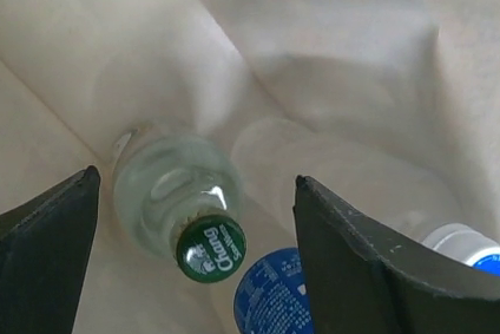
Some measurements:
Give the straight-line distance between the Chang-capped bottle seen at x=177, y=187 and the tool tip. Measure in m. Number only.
0.047

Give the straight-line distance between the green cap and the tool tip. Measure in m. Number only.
0.034

